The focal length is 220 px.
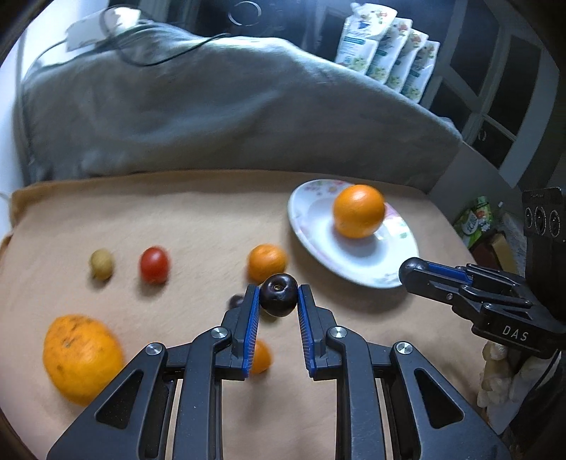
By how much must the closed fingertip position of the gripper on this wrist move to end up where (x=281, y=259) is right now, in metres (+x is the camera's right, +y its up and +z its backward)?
(0.002, 0.013, -0.062)

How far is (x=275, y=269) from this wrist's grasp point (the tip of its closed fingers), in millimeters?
57

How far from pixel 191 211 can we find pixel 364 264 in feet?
0.704

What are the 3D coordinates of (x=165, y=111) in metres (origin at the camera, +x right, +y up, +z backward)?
(-0.129, 0.140, -0.192)

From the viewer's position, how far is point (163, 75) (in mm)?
163

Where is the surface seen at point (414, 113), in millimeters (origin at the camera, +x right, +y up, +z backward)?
(232, 208, -275)

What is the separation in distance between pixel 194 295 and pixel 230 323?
10.7cm

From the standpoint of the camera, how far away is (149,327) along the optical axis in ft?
0.480

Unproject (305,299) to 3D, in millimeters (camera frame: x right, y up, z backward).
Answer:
(13, -32, -105)

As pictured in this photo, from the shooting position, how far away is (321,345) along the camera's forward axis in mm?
74

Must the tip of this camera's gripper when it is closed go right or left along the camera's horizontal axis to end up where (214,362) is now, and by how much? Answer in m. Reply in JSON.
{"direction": "left", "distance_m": 0.022}

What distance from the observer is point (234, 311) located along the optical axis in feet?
0.315

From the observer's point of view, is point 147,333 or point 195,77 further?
point 195,77

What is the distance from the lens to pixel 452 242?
13.31 inches

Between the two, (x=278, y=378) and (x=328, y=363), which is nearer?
(x=328, y=363)

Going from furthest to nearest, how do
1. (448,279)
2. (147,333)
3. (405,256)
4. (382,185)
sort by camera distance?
1. (382,185)
2. (405,256)
3. (147,333)
4. (448,279)

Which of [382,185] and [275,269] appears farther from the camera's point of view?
[382,185]

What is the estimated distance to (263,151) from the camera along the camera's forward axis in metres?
0.266

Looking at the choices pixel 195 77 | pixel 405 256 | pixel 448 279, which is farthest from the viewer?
pixel 405 256

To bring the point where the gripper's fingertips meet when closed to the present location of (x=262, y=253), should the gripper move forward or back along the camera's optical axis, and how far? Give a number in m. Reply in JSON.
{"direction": "forward", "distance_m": 0.061}

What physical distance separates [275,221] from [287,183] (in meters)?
0.074

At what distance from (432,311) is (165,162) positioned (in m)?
0.390

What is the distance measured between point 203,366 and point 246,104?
0.248 m

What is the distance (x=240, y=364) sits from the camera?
6.8cm

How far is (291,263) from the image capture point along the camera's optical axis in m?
0.226

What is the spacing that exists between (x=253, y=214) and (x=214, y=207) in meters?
0.048

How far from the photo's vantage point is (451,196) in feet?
1.601
